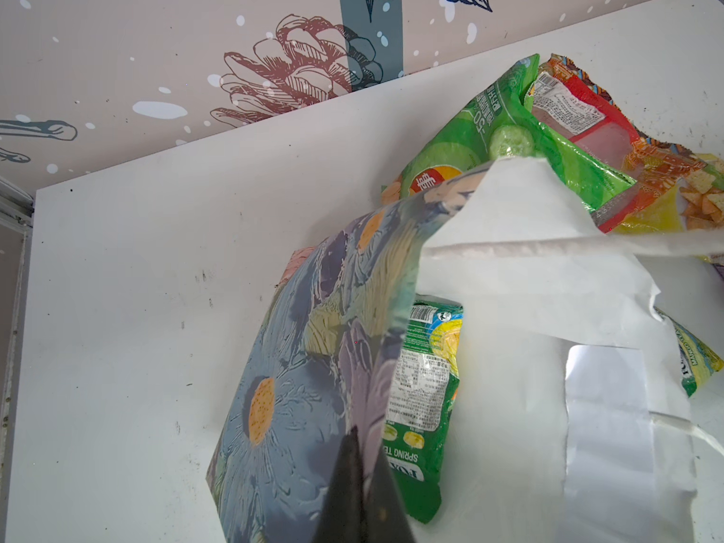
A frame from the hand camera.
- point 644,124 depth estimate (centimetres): 44.5
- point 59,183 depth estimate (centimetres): 47.7
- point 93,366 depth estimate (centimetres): 38.1
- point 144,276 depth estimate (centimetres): 41.6
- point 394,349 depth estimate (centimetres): 8.3
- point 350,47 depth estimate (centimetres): 46.0
